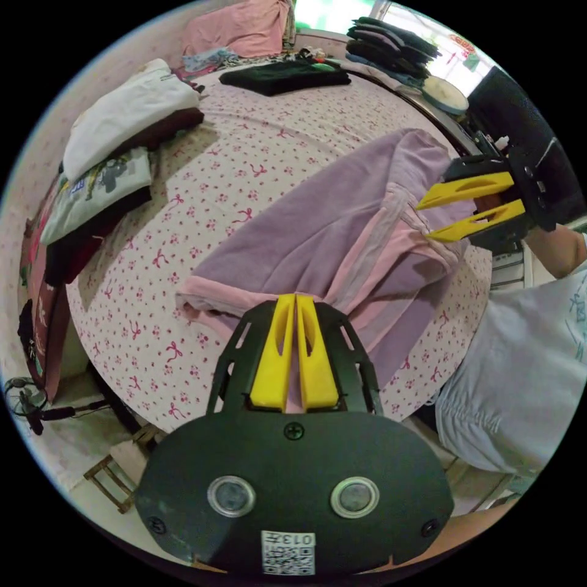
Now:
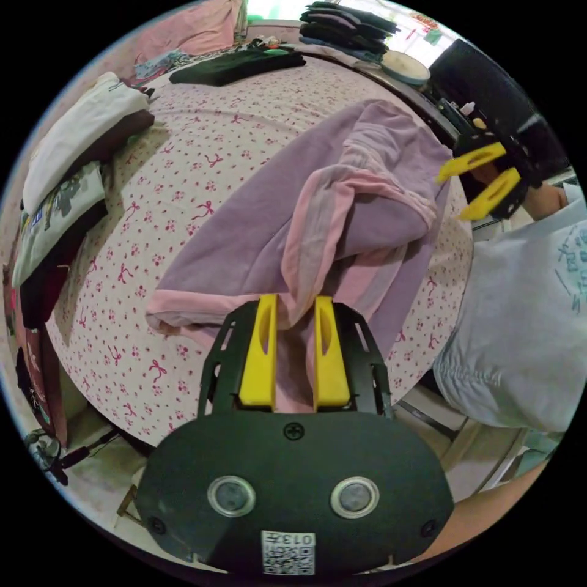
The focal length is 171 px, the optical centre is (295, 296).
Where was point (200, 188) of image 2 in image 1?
[243, 195]
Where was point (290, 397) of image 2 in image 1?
[292, 401]
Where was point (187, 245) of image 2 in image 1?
[223, 244]
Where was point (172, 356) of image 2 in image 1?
[191, 342]
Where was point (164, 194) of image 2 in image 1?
[209, 193]
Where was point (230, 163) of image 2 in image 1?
[273, 176]
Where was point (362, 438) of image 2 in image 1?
on the gripper
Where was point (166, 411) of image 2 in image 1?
[171, 391]
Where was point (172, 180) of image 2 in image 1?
[217, 182]
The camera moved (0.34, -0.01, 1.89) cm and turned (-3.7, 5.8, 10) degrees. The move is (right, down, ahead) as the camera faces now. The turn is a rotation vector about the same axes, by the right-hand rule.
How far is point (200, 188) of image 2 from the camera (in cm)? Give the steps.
Match in image 1: (243, 195)
Lens distortion: too large to triangulate
Depth by eye ≈ 18.2 cm
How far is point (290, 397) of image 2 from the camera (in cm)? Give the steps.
Match in image 1: (292, 401)
Lens distortion: too large to triangulate
Depth by eye ≈ 18.7 cm
